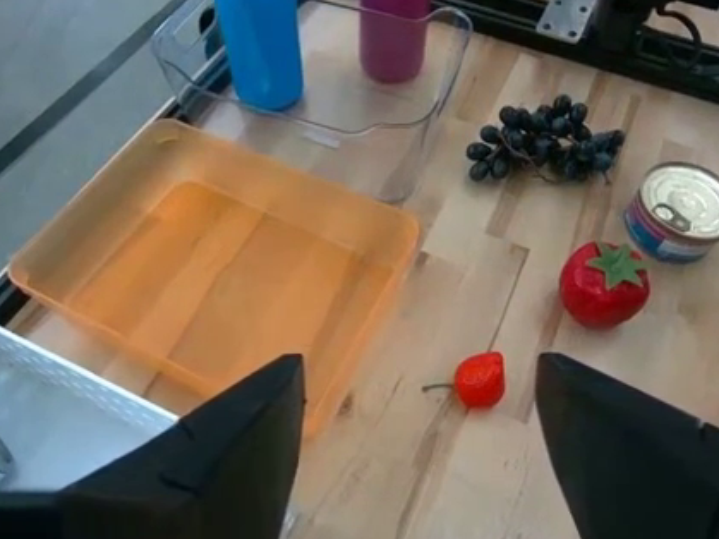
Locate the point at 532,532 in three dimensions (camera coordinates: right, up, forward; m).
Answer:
(0.116, -0.177, 0.366)

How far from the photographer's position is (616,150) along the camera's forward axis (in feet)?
1.704

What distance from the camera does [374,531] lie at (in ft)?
1.205

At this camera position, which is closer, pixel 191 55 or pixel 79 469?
pixel 79 469

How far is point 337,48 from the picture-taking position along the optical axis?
0.646m

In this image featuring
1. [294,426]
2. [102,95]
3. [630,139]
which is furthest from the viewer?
[102,95]

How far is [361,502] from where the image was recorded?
1.239 feet

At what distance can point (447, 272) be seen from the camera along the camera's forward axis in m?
0.480

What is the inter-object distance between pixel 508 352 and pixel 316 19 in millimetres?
471

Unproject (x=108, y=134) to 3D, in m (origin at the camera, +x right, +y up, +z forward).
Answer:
(-0.799, 0.430, 1.792)

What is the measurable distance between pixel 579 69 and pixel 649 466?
0.650 meters

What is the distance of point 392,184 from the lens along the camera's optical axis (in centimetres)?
53.3

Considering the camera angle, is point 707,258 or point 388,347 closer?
point 388,347

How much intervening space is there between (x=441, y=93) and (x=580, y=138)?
0.159m

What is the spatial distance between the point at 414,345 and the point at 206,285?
0.593ft

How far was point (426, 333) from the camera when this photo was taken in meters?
0.448

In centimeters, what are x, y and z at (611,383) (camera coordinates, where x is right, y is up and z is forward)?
(4.1, -1.9, 8.9)

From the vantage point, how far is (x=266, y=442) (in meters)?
0.079

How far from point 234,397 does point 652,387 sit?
425 mm

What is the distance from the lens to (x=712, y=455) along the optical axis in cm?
6.5

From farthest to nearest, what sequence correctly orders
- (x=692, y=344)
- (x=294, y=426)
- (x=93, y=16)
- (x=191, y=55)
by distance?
1. (x=93, y=16)
2. (x=191, y=55)
3. (x=692, y=344)
4. (x=294, y=426)

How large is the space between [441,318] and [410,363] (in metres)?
0.048

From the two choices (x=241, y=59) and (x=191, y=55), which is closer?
(x=241, y=59)
